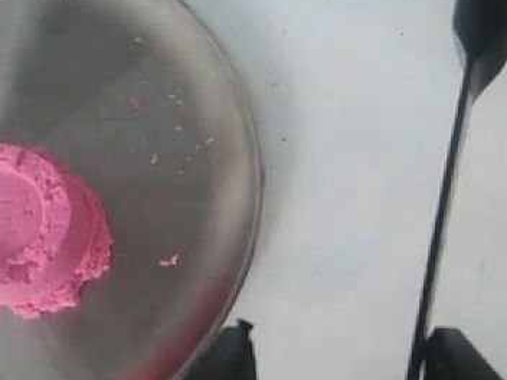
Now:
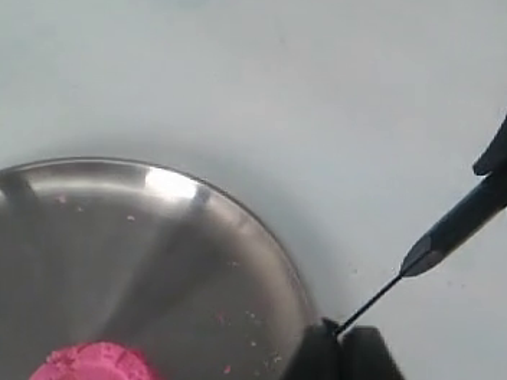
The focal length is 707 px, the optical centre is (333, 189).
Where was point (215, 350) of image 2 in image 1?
[135, 140]
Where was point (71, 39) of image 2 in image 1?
out of view
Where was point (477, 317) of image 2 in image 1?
[426, 66]
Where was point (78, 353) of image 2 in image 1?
out of view
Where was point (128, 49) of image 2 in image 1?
out of view
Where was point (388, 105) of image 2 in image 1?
out of view
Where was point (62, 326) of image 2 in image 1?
out of view
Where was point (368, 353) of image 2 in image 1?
on the gripper
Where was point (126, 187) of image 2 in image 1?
out of view
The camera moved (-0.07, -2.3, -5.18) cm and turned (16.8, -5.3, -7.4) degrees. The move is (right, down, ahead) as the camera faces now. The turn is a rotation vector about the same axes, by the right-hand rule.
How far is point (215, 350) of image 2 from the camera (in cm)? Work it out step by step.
Match in image 1: (135, 140)
Lens distortion: small
With the camera's turn undone = (135, 140) rotated by (-16.8, 5.3, 7.4) degrees = (196, 327)
Disparity in y = 327 − 350 = -23 px
Pixels from centre = 327 − 189 = 138 px
Depth = (focal length × move down − pixels from centre × move ahead) ÷ disparity = (707 × (-2.3) − 138 × (-5.18)) ÷ (-23) = (-1626.1 − (-714.84)) ÷ (-23) = -911.26 ÷ (-23) = 39.6 cm
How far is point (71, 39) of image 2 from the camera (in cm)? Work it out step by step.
Match in image 1: out of view, so can't triangulate
Depth by eye ≈ 51.8 cm
